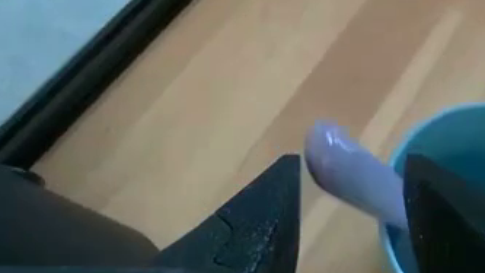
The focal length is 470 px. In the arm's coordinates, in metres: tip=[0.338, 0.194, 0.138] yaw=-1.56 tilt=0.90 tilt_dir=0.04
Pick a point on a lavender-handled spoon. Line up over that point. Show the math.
Lavender-handled spoon: pixel (338, 161)
Spot straight below the gripper: (350, 174)
Gap right in the image: about -0.003 m
Gap up in the image: about 0.003 m
Image right, in the arm's axes = (cos(yaw), sin(yaw)) = (cos(-1.56), sin(-1.56)) = (0.011, -1.000)
Image up, in the arm's axes = (-sin(yaw), cos(yaw)) = (1.000, 0.011)
Move = gap right * image right + gap up * image up = -0.003 * (0.011, -1.000) + 0.003 * (1.000, 0.011) = (0.003, 0.003) m
Target = tip + move = (0.338, 0.194) + (0.003, 0.003) = (0.341, 0.197) m
Length of the move = sqrt(0.003^2 + 0.003^2) = 0.004 m
Lined up already (within 0.02 m)? 0.004 < 0.02, so yes
